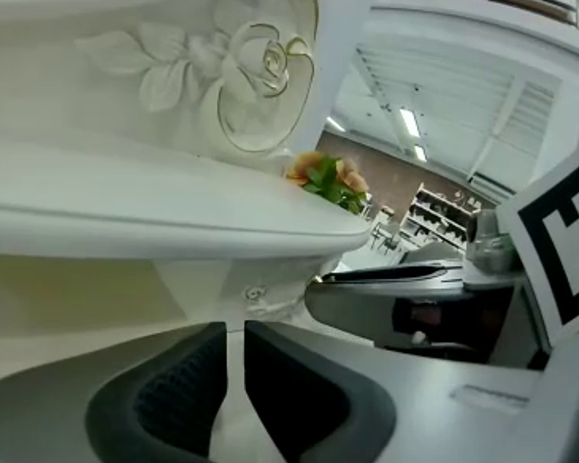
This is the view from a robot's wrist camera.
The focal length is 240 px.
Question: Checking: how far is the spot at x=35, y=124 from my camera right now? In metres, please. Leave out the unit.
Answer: 0.081

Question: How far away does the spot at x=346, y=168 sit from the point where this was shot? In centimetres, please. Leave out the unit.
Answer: 31.4

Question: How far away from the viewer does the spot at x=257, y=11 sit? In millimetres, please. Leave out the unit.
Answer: 150

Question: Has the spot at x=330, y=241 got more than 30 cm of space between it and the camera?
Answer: No

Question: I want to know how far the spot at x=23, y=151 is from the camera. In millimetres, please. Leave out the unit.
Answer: 55

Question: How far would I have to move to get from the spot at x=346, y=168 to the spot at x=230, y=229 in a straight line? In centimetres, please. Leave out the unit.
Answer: 26.1

